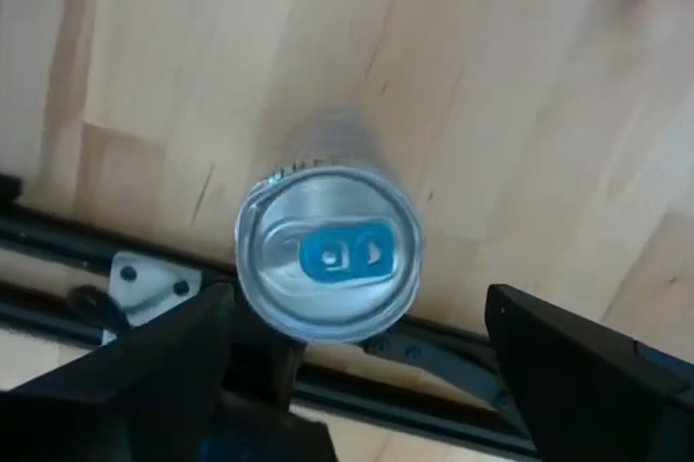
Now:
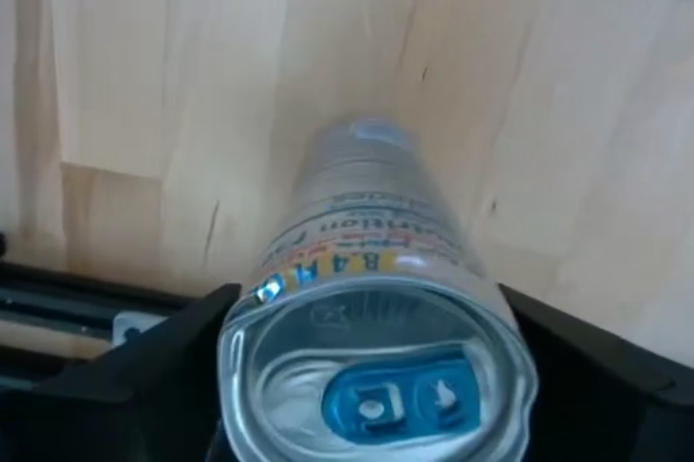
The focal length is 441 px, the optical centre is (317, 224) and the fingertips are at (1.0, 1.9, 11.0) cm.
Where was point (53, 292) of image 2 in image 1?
[61, 231]
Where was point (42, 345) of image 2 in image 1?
[38, 282]
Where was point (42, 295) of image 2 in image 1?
[51, 232]
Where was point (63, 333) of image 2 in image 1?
[62, 269]
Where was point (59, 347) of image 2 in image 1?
[53, 284]
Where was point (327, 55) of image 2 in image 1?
[312, 63]
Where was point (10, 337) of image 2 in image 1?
[9, 271]
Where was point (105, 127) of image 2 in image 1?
[125, 97]
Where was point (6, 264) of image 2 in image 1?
[18, 206]
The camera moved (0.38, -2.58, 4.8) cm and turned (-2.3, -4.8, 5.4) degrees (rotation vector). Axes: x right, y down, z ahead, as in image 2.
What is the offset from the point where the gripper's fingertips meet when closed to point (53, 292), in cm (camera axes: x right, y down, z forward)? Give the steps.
Same point in image 1: (61, 231)
Lens distortion: small
Corrected for the turn = (61, 231) rotated by (2.3, 4.8, -5.4) degrees = (109, 235)
Disparity in y = 235 - 292 = -57 px
Pixels from centre = 235 - 224 = 11 px
Depth = (focal length × move down - pixels from centre × move ahead) / disparity = (441 × (-2.58) - 11 × 4.8) / (-57) = (-1137.78 - 52.8) / (-57) = -1190.58 / (-57) = 20.9 cm
Right of the camera ≈ -12.7 cm
Down from the camera ≈ 3.3 cm
From the fingertips = (right, down, depth) - fingertips = (-12.7, 3.3, 20.9) - (1.0, 1.9, 11.0) = (-13.7, 1.4, 9.9) cm
If I closed now, would that point be between the fingertips? no
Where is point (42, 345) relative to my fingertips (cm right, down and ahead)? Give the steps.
Same point in image 1: (38, 282)
Lens distortion: small
Corrected for the turn = (38, 282) rotated by (2.3, 4.8, -5.4) degrees = (94, 285)
Disparity in y = 285 - 345 = -60 px
Pixels from centre = 285 - 224 = 61 px
Depth = (focal length × move down - pixels from centre × move ahead) / disparity = (441 × (-2.58) - 61 × 4.8) / (-60) = (-1137.78 - 292.8) / (-60) = -1430.58 / (-60) = 23.8 cm
Right of the camera ≈ -15.0 cm
Down from the camera ≈ 6.6 cm
From the fingertips = (right, down, depth) - fingertips = (-15.0, 6.6, 23.8) - (1.0, 1.9, 11.0) = (-16.0, 4.7, 12.8) cm
If I closed now, would that point be between the fingertips? no
